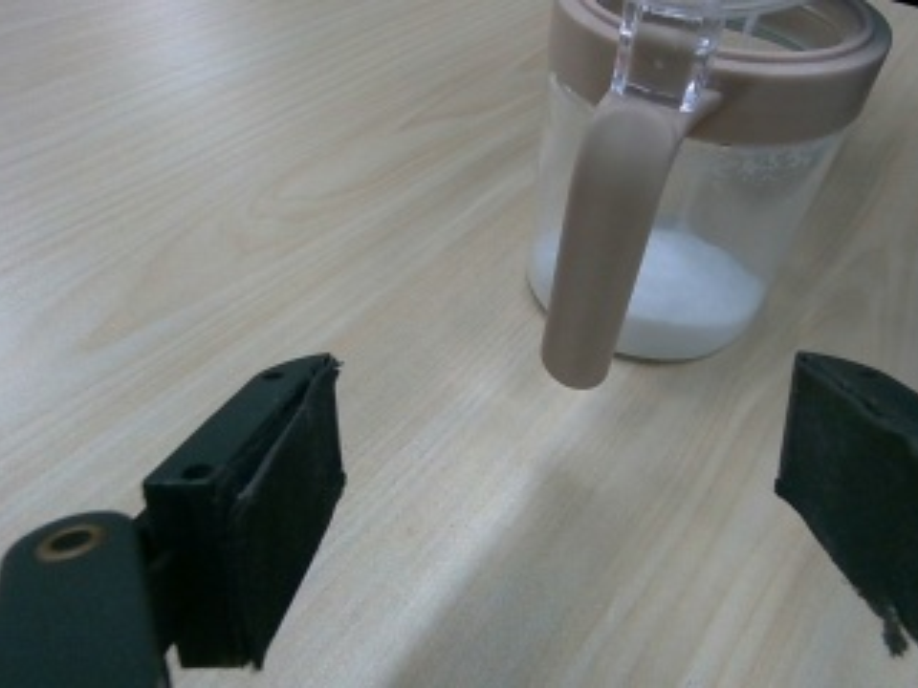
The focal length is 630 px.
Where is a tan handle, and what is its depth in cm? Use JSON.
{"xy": [638, 130], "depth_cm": 11.5}
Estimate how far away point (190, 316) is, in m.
0.193
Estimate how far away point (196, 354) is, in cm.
18.3
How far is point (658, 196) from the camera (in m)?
0.121
